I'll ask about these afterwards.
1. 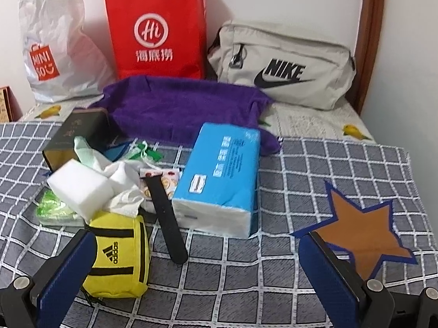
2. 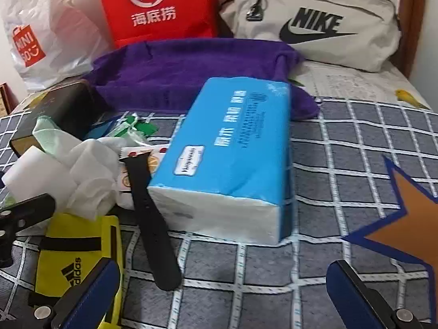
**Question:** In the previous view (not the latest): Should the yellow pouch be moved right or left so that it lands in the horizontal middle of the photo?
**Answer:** Right.

